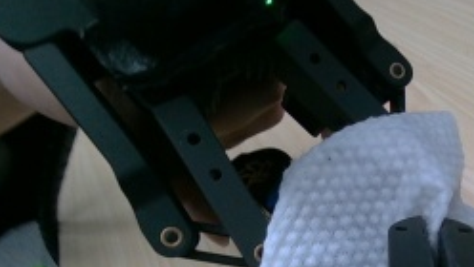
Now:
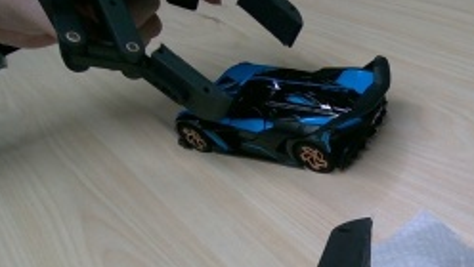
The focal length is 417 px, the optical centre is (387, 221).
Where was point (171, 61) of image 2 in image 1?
moved
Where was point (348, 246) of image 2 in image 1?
on the gripper
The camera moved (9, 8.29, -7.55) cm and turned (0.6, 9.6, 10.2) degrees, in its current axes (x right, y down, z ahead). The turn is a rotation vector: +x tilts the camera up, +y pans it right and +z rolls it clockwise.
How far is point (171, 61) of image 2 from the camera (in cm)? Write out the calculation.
Match in image 1: it moved, so can't triangulate
Estimated depth ≈ 20.3 cm
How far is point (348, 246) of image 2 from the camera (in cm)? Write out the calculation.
Match in image 1: it moves with the camera, so can't triangulate
Estimated depth ≈ 8.8 cm
